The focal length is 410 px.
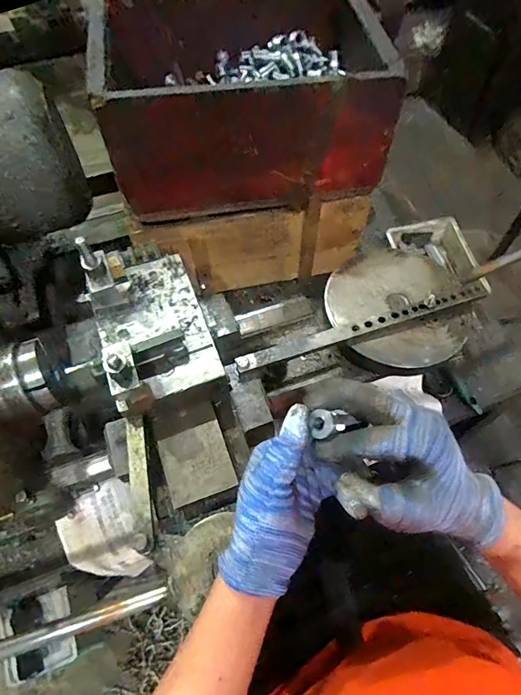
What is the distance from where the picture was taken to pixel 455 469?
25.9 centimetres

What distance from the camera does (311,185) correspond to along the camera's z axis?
0.577 m

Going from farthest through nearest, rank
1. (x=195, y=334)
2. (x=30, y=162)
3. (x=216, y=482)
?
1. (x=30, y=162)
2. (x=195, y=334)
3. (x=216, y=482)

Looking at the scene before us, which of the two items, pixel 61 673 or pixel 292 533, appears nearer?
pixel 292 533

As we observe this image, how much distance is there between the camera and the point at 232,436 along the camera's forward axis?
0.444 m

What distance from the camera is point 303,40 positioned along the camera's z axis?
625 mm

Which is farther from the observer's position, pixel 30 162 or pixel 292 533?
pixel 30 162

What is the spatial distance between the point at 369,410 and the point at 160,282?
31.2 centimetres

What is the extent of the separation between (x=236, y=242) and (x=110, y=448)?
34.8 cm

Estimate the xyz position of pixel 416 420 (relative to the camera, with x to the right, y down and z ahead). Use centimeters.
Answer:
(10.4, 5.0, 26.5)

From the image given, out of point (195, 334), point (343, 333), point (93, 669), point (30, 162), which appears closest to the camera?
point (195, 334)

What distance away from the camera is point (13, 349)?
39.3cm

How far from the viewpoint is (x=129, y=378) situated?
0.386m

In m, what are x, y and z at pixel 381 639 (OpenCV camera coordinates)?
(0.132, 0.318, 0.412)

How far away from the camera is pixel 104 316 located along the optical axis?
471 mm

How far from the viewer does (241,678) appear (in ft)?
0.854

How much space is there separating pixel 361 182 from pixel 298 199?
3.59 inches

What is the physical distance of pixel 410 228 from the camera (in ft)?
2.449

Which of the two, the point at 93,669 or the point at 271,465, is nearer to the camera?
the point at 271,465

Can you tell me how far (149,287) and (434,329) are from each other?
353mm

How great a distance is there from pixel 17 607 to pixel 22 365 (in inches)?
14.41

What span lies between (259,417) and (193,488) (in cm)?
10.6

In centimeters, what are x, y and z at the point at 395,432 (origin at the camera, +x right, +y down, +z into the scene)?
(8.9, 5.7, 26.3)
